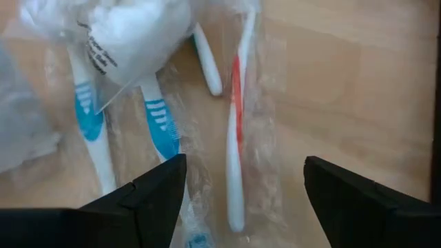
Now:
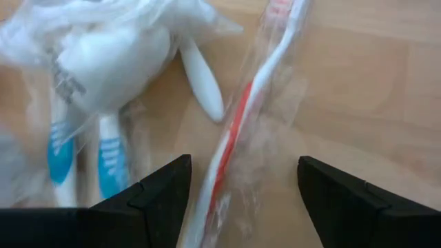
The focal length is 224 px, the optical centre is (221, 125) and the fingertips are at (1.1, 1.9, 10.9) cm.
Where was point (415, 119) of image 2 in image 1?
[363, 114]
